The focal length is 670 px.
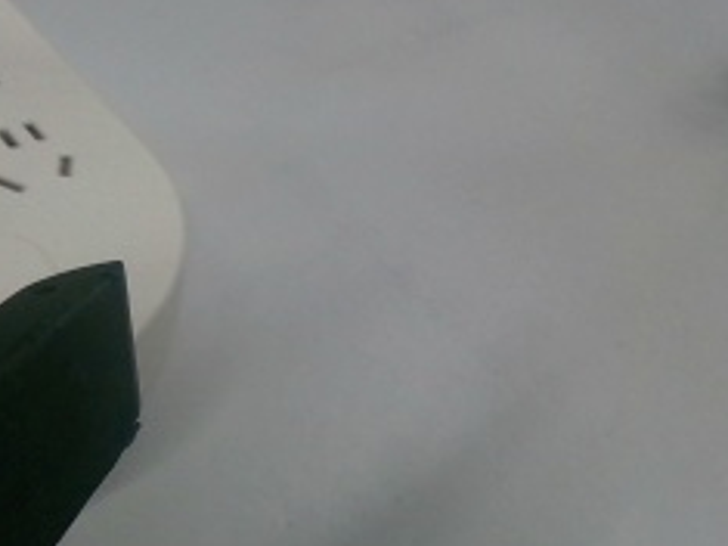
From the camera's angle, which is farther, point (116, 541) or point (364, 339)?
point (364, 339)

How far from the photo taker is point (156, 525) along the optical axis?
0.15 m

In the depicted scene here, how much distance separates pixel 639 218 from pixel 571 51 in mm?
124

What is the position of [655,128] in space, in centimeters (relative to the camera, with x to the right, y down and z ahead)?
(14.3, -7.1, 32.0)

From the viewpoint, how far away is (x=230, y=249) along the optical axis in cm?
20.4

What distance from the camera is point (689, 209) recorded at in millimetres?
281

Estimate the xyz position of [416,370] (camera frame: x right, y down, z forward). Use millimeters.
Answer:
(15, 28, 193)

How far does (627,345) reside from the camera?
0.723 feet

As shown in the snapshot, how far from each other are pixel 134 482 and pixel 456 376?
3.52 inches

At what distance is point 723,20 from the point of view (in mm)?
437

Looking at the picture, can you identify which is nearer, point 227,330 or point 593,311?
point 227,330

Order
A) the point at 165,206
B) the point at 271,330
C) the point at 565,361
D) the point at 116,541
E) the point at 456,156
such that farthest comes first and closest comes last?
the point at 456,156 → the point at 565,361 → the point at 271,330 → the point at 165,206 → the point at 116,541

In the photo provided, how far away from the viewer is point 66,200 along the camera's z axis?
162mm

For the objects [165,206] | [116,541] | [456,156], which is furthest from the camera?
[456,156]

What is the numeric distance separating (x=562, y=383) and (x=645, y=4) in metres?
0.32

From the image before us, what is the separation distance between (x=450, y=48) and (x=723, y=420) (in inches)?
7.93

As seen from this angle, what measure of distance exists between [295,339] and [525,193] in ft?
0.39

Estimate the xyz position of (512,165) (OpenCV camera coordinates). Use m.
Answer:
(0.061, -0.044, 0.269)

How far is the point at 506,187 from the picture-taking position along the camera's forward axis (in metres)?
0.26

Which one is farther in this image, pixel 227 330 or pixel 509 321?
pixel 509 321

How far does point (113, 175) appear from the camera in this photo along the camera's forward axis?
171 millimetres

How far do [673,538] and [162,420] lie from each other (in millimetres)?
137

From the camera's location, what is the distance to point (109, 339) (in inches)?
3.29
